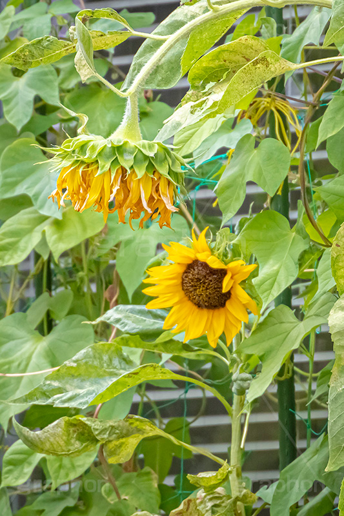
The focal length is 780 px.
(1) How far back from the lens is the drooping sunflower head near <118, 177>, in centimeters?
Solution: Depth: 87.9 centimeters.
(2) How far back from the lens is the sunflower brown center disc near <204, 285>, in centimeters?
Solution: Depth: 103.1 centimeters.
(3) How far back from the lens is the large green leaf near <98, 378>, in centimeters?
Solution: Depth: 107.8 centimeters.
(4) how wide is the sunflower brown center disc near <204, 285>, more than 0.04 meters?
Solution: Yep
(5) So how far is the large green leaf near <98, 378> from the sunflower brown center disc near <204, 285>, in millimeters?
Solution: Looks like 201 millimeters.
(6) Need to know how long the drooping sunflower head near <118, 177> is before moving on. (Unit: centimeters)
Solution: Roughly 14.9 centimeters at its longest.
